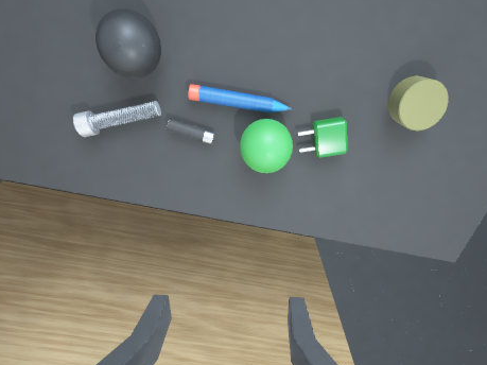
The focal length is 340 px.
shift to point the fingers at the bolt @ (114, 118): Left by 14.2 cm, up by 3.3 cm
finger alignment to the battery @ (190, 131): Left by 6.5 cm, up by 1.9 cm
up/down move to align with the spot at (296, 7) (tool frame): Up by 13.2 cm
